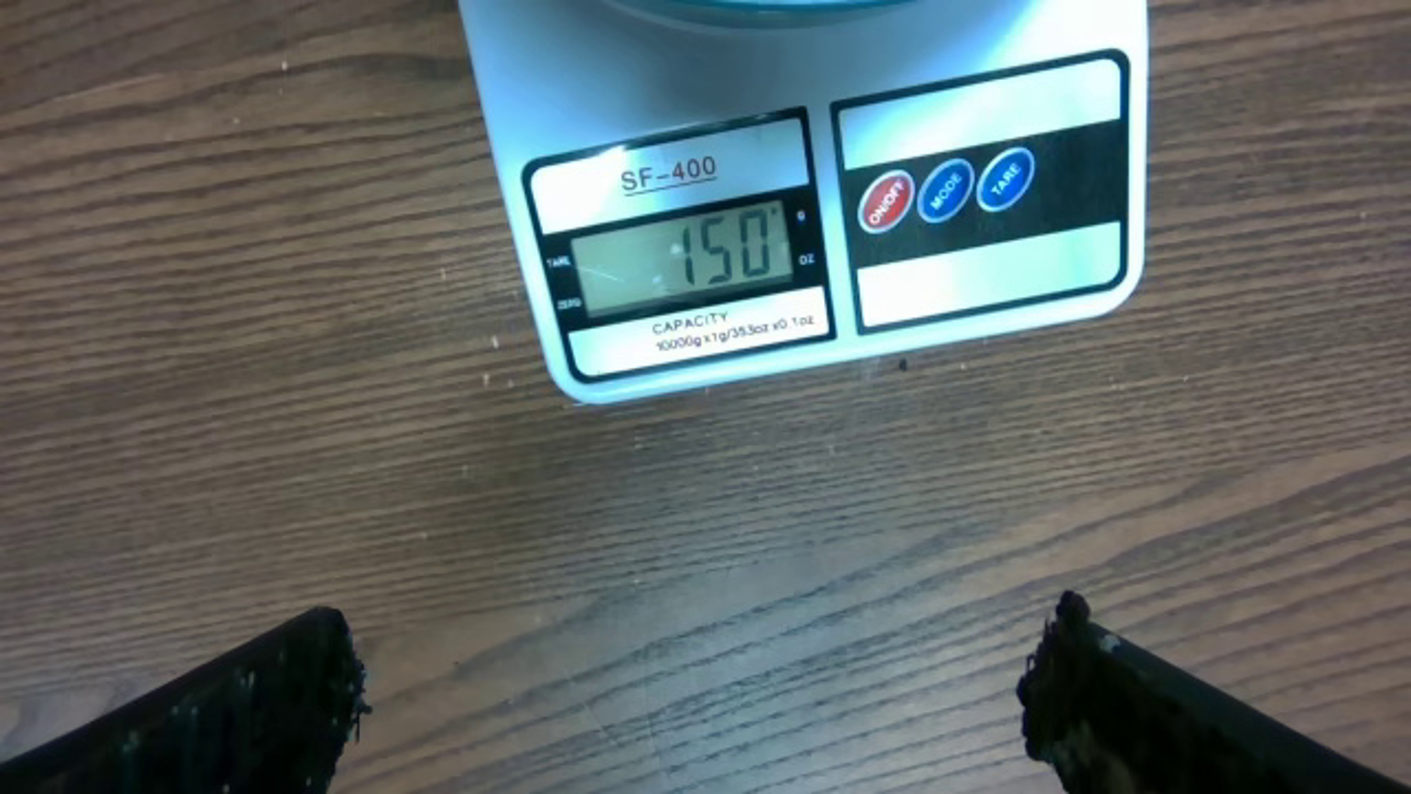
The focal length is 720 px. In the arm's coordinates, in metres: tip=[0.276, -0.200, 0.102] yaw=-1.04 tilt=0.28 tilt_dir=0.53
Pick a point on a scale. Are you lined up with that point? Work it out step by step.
Scale: at (816, 188)
Spot straight below the gripper: (705, 451)
Gap right in the picture ≈ 0.026 m
Gap up in the picture ≈ 0.070 m
Picture right, in the arm's axes = (cos(yaw), sin(yaw)) = (cos(-1.04), sin(-1.04)) = (0.506, -0.862)
Picture up, in the arm's axes = (-sin(yaw), cos(yaw)) = (0.862, 0.506)
Move = gap right · picture right + gap up · picture up = 0.026 · (0.506, -0.862) + 0.070 · (0.862, 0.506) = (0.073, 0.013) m
New position = tip + move = (0.276, -0.200) + (0.073, 0.013) = (0.349, -0.187) m
Distance to move = √(0.073² + 0.013²) = 0.074 m
Lined up (within 0.02 m)? 0.074 ≥ 0.02, so no
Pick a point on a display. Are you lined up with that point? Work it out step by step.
Display: at (688, 256)
Spot straight below the gripper: (705, 451)
Gap right in the picture ≈ -0.004 m
Gap up in the picture ≈ 0.054 m
Picture right, in the arm's axes = (cos(yaw), sin(yaw)) = (cos(-1.04), sin(-1.04)) = (0.506, -0.862)
Picture up, in the arm's axes = (-sin(yaw), cos(yaw)) = (0.862, 0.506)
Move = gap right · picture right + gap up · picture up = -0.004 · (0.506, -0.862) + 0.054 · (0.862, 0.506) = (0.045, 0.031) m
New position = tip + move = (0.276, -0.200) + (0.045, 0.031) = (0.321, -0.169) m
Distance to move = √(0.045² + 0.031²) = 0.055 m
Lined up (within 0.02 m)? 0.055 ≥ 0.02, so no
